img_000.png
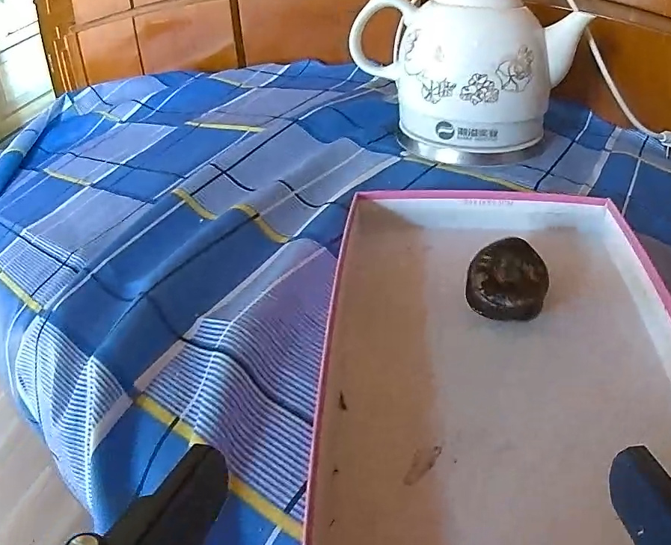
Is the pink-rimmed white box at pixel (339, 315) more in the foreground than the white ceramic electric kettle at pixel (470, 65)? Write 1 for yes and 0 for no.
1
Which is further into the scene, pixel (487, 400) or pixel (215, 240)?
pixel (215, 240)
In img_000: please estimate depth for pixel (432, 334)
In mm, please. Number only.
247
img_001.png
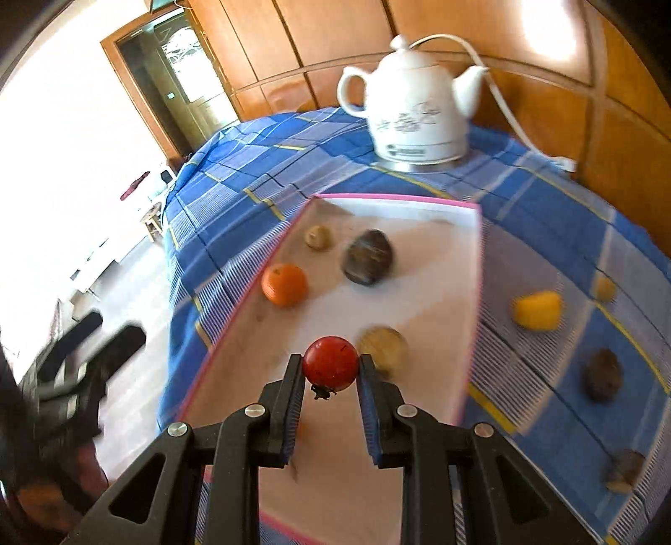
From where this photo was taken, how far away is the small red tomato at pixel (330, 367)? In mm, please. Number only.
106
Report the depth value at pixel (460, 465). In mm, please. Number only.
62
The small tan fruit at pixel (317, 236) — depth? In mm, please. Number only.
254
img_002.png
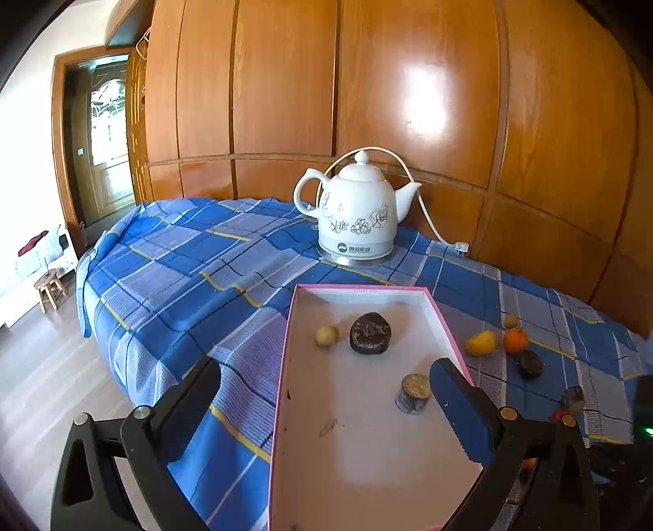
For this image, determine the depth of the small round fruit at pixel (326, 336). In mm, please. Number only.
281
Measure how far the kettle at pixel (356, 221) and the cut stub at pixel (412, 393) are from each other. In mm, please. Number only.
284
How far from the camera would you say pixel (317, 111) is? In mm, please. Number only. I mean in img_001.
622
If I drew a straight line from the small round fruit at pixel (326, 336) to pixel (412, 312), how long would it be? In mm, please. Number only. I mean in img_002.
136
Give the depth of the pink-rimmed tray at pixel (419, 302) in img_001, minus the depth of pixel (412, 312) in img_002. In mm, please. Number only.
-137
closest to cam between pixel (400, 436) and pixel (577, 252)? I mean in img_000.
pixel (400, 436)
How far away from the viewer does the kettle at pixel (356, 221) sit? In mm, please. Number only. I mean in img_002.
401
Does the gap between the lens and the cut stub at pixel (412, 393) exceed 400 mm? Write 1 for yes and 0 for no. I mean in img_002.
0
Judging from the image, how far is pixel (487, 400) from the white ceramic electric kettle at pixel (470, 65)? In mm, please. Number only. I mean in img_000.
281
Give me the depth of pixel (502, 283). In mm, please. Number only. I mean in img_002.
421
